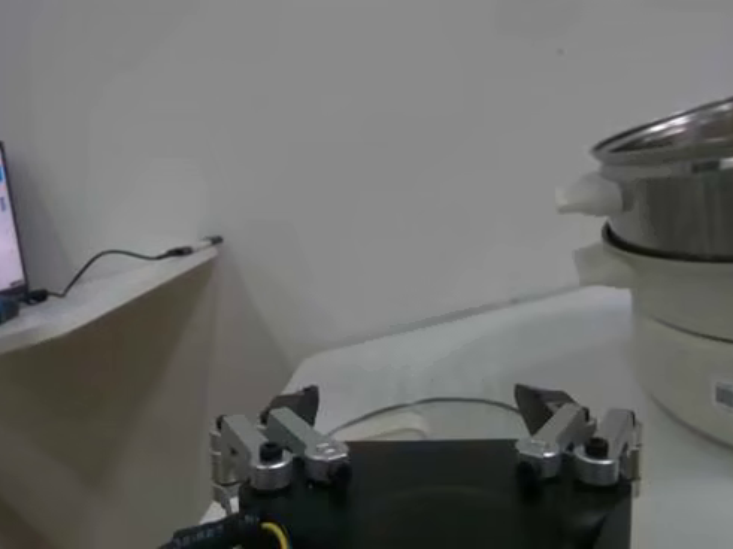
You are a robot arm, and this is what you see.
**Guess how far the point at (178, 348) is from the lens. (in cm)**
83.3

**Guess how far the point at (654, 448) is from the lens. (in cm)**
35.7

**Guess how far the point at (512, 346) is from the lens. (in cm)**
58.5

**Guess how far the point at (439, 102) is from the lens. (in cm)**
66.6

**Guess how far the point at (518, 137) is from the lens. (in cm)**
66.2

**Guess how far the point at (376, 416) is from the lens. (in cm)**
53.2

